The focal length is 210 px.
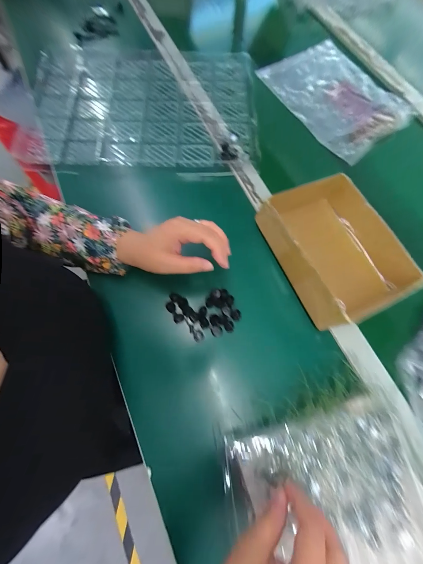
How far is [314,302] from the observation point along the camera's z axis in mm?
286

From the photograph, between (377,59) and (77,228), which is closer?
(77,228)

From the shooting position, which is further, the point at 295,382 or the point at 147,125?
the point at 147,125

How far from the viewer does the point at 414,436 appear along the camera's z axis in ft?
0.905

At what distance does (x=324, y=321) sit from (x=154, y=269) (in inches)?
9.13

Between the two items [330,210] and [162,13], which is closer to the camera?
[330,210]

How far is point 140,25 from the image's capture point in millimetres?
520

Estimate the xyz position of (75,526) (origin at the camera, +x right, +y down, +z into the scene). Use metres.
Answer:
(-0.521, 0.939, 0.819)

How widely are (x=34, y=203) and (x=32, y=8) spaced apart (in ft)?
3.075

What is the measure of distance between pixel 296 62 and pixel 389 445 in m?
0.806

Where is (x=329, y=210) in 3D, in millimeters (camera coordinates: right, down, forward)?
(205, -124, 368)

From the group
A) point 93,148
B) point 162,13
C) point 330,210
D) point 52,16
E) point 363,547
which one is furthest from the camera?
point 162,13

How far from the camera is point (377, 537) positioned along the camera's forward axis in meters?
0.221

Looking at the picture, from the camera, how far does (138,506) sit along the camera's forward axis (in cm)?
96.1

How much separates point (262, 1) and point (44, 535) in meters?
2.667

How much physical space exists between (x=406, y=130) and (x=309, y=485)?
0.677 meters

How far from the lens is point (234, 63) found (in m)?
0.496

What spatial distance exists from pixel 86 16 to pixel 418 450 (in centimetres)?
120.1

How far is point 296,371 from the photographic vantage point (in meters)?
0.301

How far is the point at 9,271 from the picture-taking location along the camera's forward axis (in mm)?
264

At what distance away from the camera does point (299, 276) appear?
0.301 meters

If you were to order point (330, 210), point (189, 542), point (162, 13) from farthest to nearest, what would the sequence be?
point (162, 13) → point (330, 210) → point (189, 542)

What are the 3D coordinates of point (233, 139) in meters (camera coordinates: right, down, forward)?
(0.043, -0.281, 0.418)
